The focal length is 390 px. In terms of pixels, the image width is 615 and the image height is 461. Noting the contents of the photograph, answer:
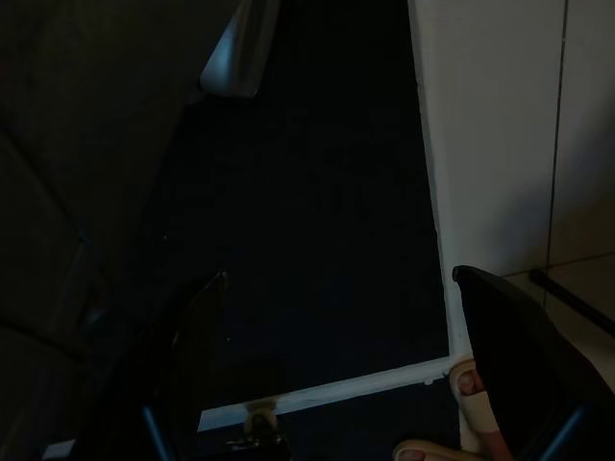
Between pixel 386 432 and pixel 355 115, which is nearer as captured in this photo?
pixel 355 115

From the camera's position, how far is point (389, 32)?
1.716 feet

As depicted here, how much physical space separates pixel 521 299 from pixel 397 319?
0.692m

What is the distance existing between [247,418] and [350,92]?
2.326ft

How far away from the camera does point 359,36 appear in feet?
1.718

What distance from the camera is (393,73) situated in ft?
1.790

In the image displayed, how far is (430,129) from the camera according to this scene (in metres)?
0.583

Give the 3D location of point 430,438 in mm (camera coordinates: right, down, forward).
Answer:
(290, 504, 901)

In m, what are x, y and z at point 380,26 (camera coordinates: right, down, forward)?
(0.098, -0.268, 0.520)

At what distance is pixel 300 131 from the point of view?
576mm

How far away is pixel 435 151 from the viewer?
598 mm

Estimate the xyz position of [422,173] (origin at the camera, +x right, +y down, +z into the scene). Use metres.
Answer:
(0.182, -0.082, 0.614)

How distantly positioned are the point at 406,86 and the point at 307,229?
0.269 metres

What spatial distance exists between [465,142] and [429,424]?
0.654m

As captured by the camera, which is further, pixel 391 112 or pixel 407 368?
pixel 407 368

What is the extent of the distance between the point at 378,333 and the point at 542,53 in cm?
54.6

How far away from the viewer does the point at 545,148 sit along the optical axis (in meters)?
0.608

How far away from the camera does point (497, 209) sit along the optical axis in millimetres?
649

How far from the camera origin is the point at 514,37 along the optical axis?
53.6 centimetres

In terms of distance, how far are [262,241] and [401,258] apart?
0.246 m
